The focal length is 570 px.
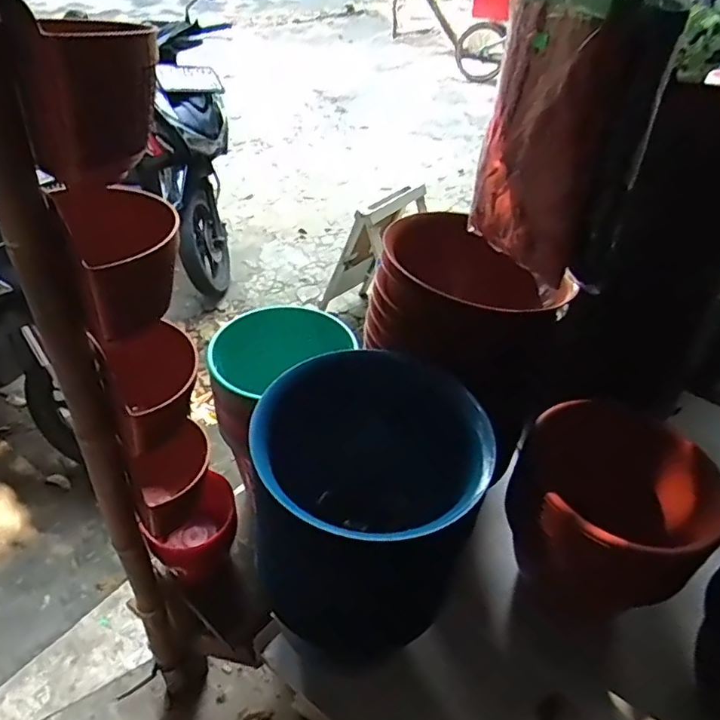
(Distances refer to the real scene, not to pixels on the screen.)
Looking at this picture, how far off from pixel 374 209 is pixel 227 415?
120.1 cm

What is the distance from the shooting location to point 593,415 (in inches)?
36.47

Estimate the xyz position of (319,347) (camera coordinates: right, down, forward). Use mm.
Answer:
(-74, -23, 1025)

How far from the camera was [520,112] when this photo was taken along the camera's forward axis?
0.610m

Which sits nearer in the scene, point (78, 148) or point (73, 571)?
point (78, 148)

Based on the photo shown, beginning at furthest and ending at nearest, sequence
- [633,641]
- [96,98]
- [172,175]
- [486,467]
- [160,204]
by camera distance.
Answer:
[172,175] → [633,641] → [486,467] → [160,204] → [96,98]

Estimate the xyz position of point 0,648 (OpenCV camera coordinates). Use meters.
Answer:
(-0.868, 0.696, 1.333)

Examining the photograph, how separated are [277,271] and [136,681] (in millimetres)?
1849

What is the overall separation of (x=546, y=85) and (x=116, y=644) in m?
1.465

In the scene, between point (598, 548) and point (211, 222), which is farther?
point (211, 222)

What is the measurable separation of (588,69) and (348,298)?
1975 mm

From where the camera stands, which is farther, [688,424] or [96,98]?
[688,424]

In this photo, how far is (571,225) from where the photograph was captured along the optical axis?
0.620 metres

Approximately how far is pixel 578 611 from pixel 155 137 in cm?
216.9

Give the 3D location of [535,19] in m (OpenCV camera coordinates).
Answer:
(0.172, -0.336, 0.574)

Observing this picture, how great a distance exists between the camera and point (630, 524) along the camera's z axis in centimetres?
96.1

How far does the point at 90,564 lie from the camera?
151.9 centimetres

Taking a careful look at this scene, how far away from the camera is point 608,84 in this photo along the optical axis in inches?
21.55

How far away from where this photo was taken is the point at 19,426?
188.6cm

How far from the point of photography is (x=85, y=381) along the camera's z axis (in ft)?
2.265

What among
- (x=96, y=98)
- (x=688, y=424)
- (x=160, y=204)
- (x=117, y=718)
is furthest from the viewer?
(x=688, y=424)

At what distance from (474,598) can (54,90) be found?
0.930 meters

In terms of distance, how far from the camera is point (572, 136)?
0.553 meters
